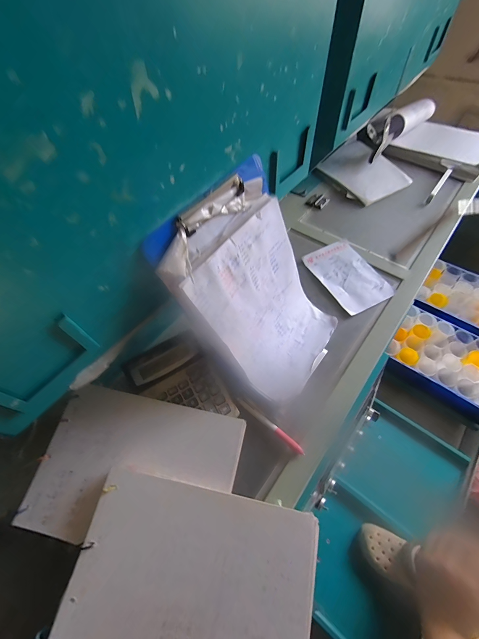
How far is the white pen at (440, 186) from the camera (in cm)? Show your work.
Opposite edges: (451, 167), (425, 206)
Physical span parallel to the image plane: about 13.1 cm
Apparent span = sqrt((451 - 425)^2 + (206 - 167)^2) = 47 px
Focal length: about 270 px
Distance = focal length * physical span / apparent span = 270 * 13.1 / 47 = 75.3 cm
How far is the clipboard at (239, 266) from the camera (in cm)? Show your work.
Opposite edges: (192, 207), (306, 383)
Physical span parallel to the image plane: about 32.8 cm
Apparent span = sqrt((306 - 192)^2 + (383 - 207)^2) = 210 px
Distance = focal length * physical span / apparent span = 270 * 32.8 / 210 = 42.2 cm
